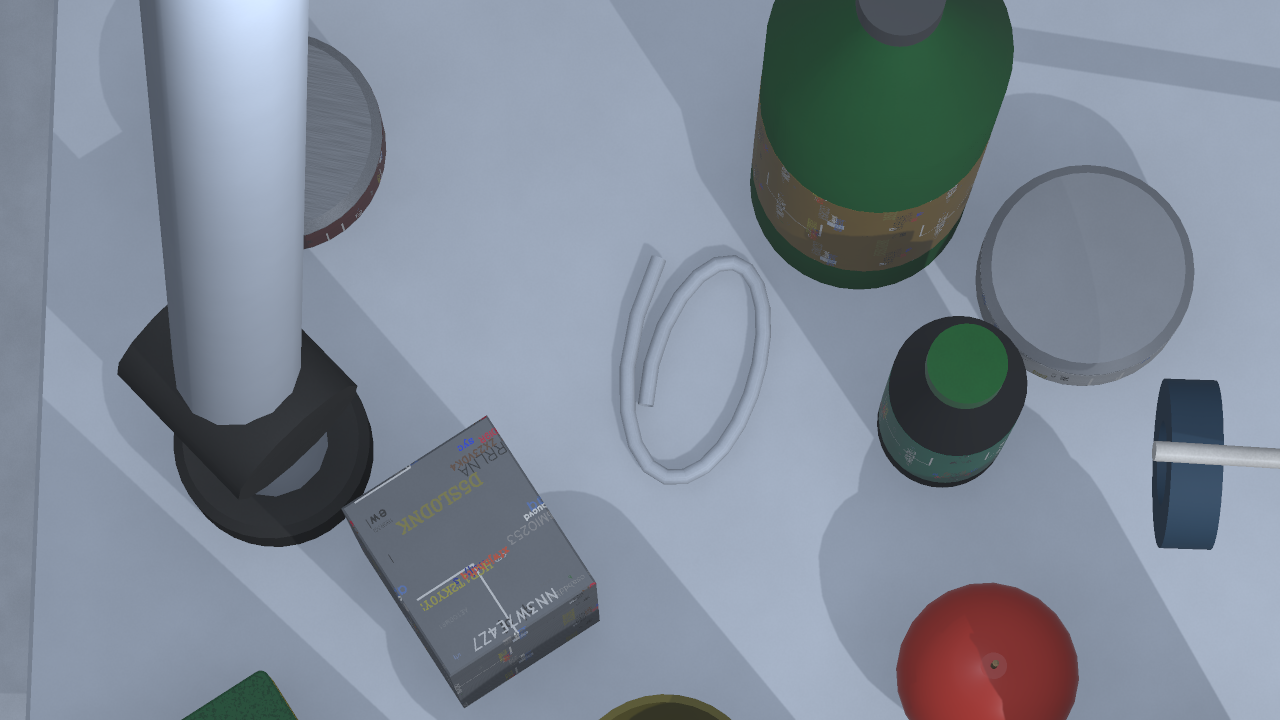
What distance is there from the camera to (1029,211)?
1755mm

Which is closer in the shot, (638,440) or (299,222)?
(299,222)

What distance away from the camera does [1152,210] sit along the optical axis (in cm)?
175.5

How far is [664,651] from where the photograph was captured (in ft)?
5.777

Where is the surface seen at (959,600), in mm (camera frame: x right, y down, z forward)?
(124, 93, 1711)

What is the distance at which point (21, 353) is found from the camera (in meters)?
2.707

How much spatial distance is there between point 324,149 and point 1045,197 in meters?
0.287

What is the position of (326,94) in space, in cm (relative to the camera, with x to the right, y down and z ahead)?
(-12.5, -10.6, 176.3)

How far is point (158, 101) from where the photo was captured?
1.232 metres

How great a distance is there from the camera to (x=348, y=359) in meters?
1.781

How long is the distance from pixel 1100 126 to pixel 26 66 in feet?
3.614

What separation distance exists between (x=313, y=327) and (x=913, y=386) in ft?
0.872

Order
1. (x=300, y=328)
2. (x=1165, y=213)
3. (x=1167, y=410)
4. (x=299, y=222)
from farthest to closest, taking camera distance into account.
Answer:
(x=1165, y=213) > (x=1167, y=410) > (x=300, y=328) > (x=299, y=222)

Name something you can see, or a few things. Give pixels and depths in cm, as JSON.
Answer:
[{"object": "box", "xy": [475, 561], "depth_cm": 163.5}, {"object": "can", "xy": [1085, 274], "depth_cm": 175.0}]

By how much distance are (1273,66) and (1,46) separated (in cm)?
114.6

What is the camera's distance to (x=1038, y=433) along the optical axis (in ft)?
5.824

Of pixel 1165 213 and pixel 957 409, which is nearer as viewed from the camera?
pixel 957 409

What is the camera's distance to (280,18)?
1.150 m
